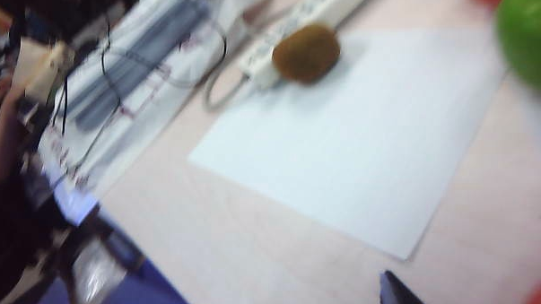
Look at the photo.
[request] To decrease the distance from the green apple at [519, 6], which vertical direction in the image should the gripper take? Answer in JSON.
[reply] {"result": "up"}
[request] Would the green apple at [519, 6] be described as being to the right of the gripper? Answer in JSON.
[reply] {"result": true}
